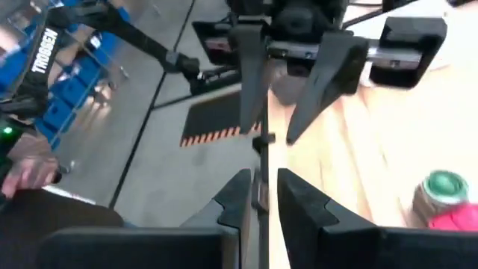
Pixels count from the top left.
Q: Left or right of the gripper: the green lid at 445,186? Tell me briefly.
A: The answer is right.
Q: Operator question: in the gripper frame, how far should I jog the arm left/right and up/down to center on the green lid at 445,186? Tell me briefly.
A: Move the gripper 24.0 cm right and 10.4 cm down.
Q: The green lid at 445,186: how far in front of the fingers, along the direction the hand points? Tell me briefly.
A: Approx. 15.7 cm.
